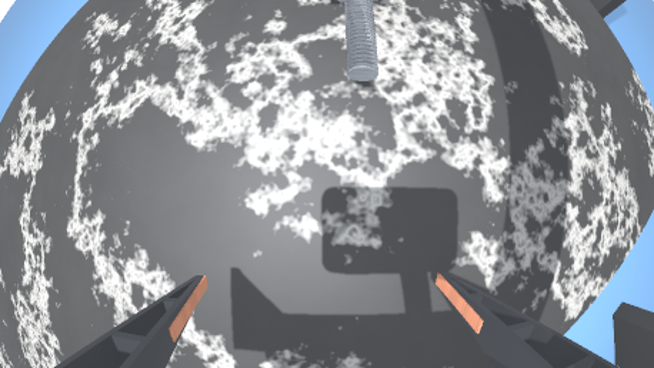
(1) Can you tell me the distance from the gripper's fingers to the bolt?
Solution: Measured from the fingertips, the bolt is 139 mm away.
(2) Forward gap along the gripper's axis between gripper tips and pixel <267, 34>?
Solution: The remaining forward travel before the fingers are even with pixel <267, 34> is 64 mm.
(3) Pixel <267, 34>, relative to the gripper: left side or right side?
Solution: Aligning the TCP with pixel <267, 34> requires a shift to the left.
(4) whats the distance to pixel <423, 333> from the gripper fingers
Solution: The straight-line distance between the gripper tips and pixel <423, 333> is 71 mm.
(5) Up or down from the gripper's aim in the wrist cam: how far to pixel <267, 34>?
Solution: According to the wrist camera, pixel <267, 34> sits relative to the claw's center line at 131 mm up.
